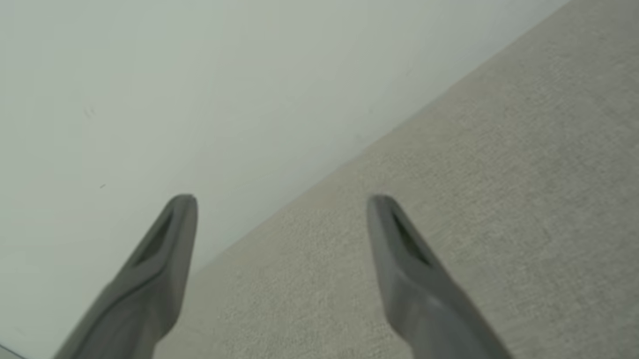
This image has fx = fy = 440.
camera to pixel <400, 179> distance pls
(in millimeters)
370 mm
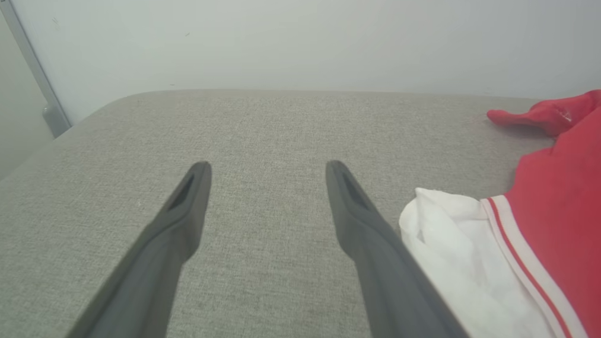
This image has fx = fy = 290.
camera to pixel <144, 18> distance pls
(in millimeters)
543 mm
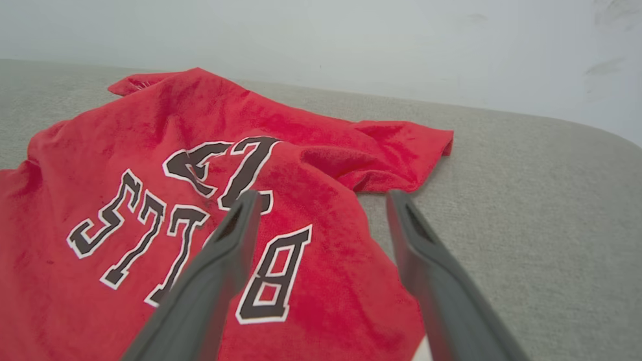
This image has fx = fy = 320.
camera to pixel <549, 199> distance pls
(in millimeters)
260 mm
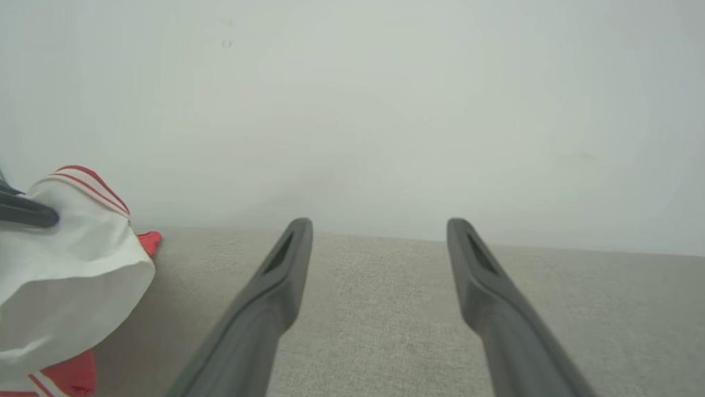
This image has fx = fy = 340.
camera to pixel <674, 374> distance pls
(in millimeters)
207 mm
